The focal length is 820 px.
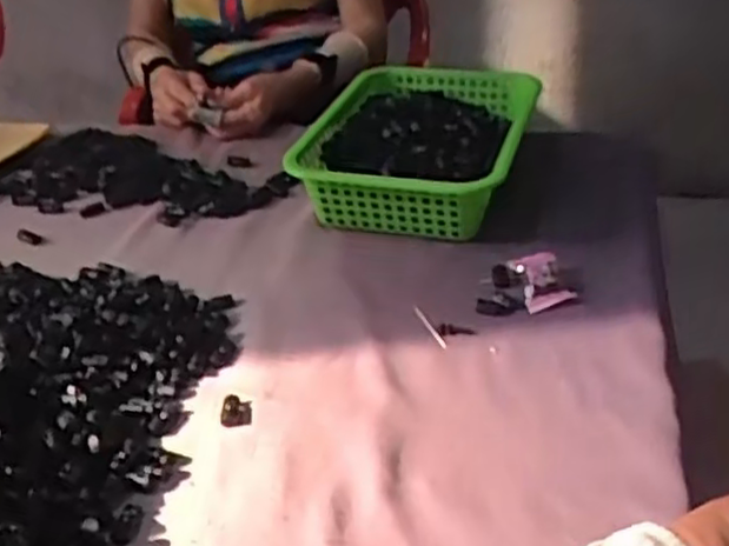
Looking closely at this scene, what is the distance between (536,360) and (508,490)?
0.133 meters

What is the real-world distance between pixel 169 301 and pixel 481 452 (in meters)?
0.302

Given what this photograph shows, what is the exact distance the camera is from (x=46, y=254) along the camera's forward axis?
33.55 inches

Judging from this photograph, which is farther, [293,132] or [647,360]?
[293,132]

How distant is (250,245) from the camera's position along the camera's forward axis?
83.5 centimetres

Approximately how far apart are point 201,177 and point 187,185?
19 mm

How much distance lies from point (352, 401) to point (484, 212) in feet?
0.849

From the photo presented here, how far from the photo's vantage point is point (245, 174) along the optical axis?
98.3 centimetres

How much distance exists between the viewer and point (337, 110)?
94.3 centimetres

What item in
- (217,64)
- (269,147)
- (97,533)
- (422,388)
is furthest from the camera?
(217,64)

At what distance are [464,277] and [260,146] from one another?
0.377m

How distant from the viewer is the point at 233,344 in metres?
0.697

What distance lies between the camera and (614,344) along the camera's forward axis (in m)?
0.660

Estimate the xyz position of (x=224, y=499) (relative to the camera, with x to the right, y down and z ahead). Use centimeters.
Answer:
(-9.5, 15.4, 56.3)

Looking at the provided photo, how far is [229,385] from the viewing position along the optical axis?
2.142 ft

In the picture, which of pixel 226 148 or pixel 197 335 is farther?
pixel 226 148

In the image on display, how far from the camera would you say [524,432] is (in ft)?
1.949

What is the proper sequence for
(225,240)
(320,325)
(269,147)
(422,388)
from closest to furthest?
(422,388), (320,325), (225,240), (269,147)

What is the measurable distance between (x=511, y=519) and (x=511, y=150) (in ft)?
1.359

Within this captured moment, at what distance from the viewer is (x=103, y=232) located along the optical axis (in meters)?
0.878

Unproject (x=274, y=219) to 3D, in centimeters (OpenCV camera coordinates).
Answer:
(-9.5, -5.7, 87.4)

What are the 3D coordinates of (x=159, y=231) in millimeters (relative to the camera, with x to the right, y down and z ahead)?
(-214, -44, 864)

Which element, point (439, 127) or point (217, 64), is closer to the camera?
point (439, 127)
